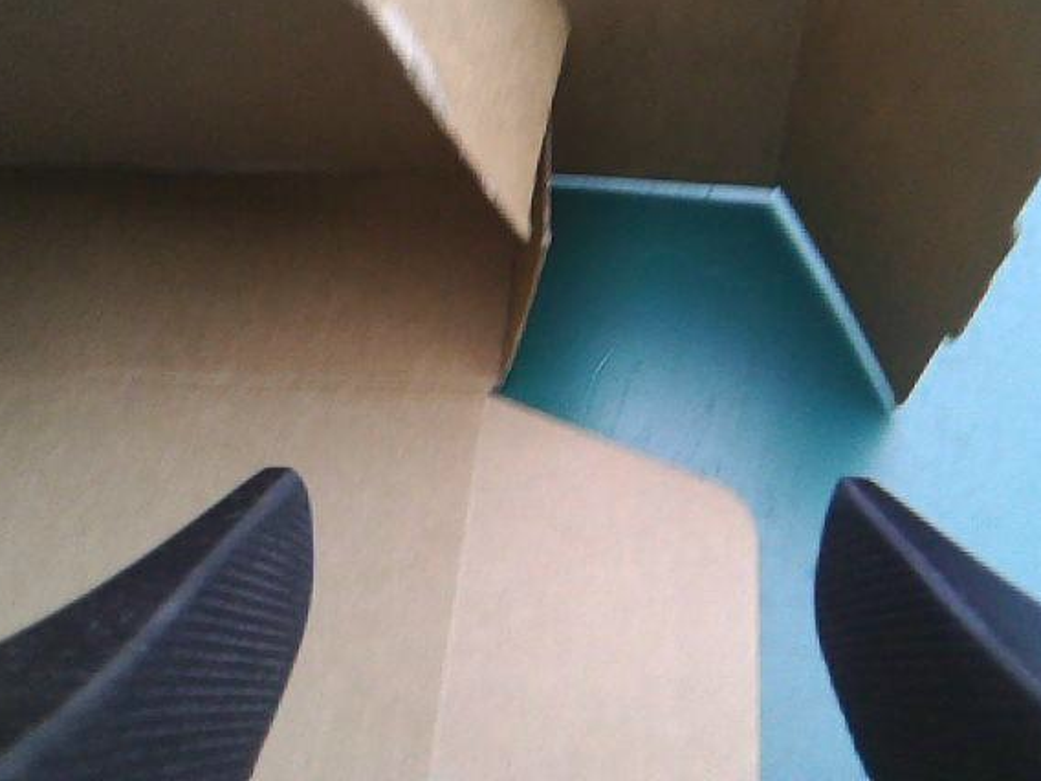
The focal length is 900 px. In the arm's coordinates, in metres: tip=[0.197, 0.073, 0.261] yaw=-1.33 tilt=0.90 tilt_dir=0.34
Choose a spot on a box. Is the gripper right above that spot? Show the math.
Box: at (490, 552)
Where the gripper would land: (623, 706)
Offset right in the image ~ -0.042 m
Offset up in the image ~ 0.044 m
Image right, in the arm's axes = (cos(yaw), sin(yaw)) = (cos(-1.33), sin(-1.33)) = (0.238, -0.971)
Image up, in the arm's axes = (-sin(yaw), cos(yaw)) = (0.971, 0.238)
Move = offset right * image right + offset up * image up = -0.042 * (0.238, -0.971) + 0.044 * (0.971, 0.238) = (0.033, 0.051) m
Target = tip + move = (0.197, 0.073) + (0.033, 0.051) = (0.230, 0.124) m
Length of the move = sqrt(0.033**2 + 0.051**2) = 0.061 m
Lined up (within 0.02 m)? 0.061 >= 0.02, so no
